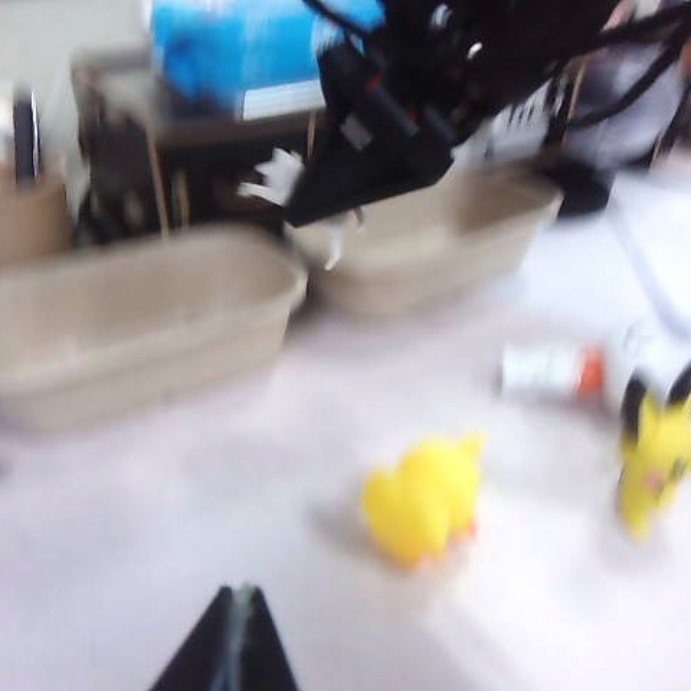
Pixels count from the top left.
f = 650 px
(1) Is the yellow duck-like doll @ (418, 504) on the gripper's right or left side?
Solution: Right
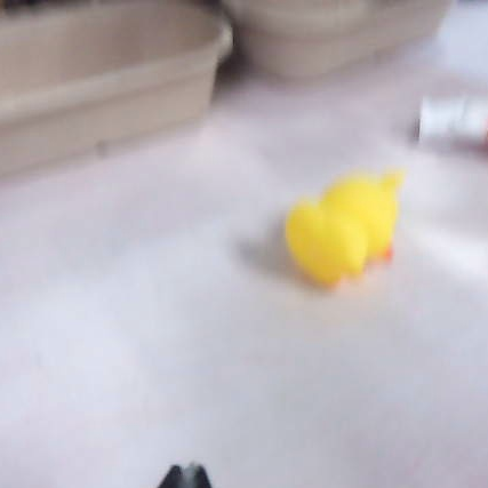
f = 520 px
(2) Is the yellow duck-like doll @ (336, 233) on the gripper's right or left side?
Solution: Right
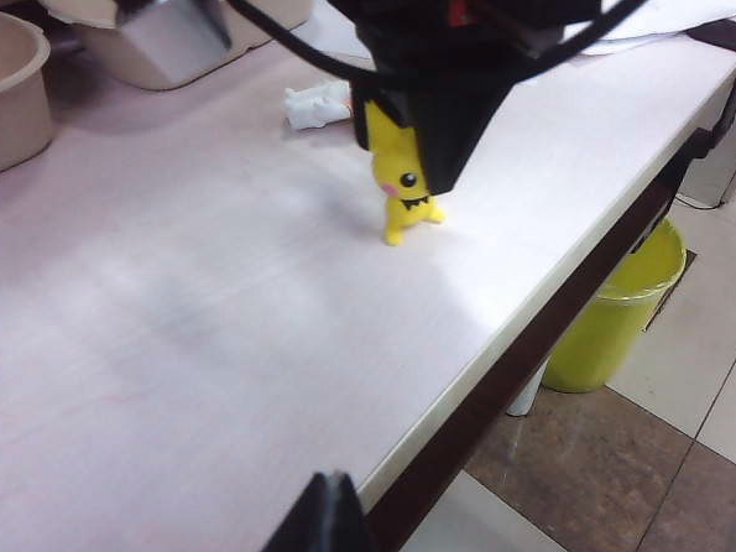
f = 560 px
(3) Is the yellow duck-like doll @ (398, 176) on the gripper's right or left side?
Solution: Right
